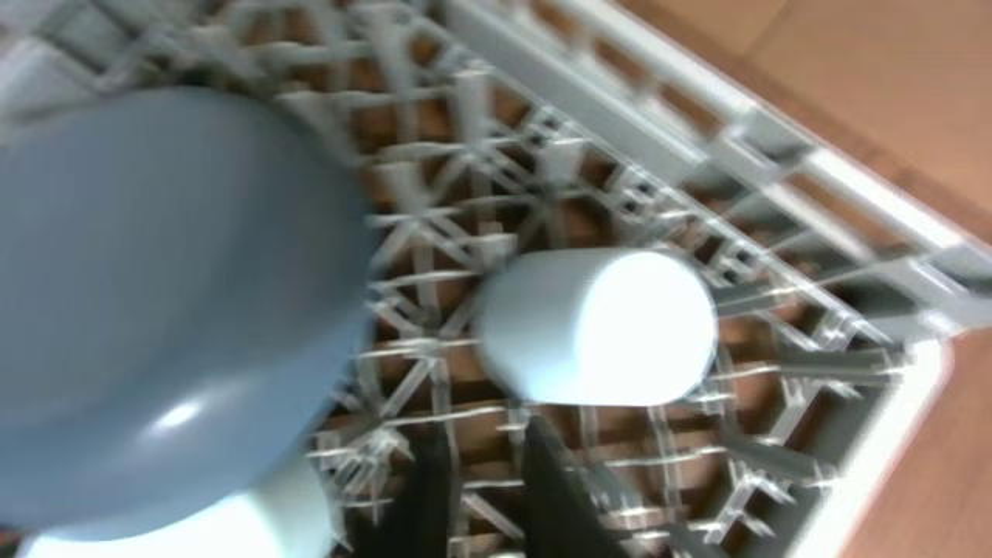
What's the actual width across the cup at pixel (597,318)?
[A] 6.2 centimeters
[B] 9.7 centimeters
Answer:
A
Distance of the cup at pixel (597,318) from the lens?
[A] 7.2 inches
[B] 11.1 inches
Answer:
A
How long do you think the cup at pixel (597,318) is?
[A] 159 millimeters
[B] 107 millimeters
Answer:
B
